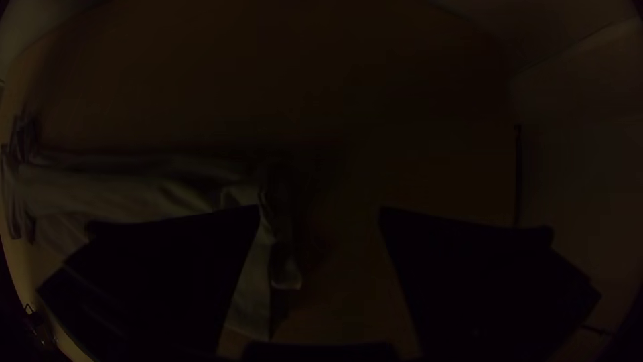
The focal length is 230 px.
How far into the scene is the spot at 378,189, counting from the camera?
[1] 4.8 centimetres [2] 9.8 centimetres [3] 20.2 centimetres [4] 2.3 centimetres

3

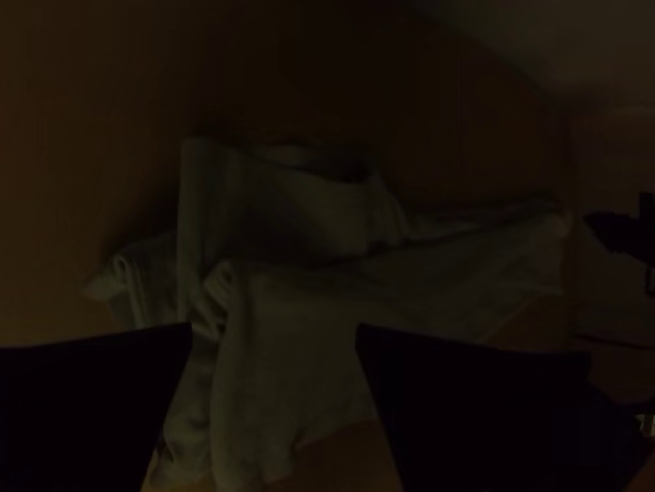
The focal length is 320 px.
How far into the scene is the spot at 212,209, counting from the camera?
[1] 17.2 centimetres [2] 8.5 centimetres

1

